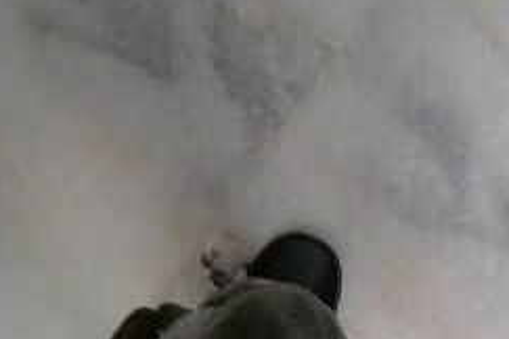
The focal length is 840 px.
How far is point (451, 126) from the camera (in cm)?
63.2
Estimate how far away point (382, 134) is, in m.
0.631
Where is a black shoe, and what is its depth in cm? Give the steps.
Pixel: (300, 260)
Endpoints: (265, 248), (341, 280)
Span in the image = sqrt((341 - 265)^2 + (280 - 248)^2) = 82 px
Real span: about 6.1 cm
Depth = focal length * real span / span in the image = 840 * 6.1 / 82 = 62.5 cm
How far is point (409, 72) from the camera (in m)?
0.626
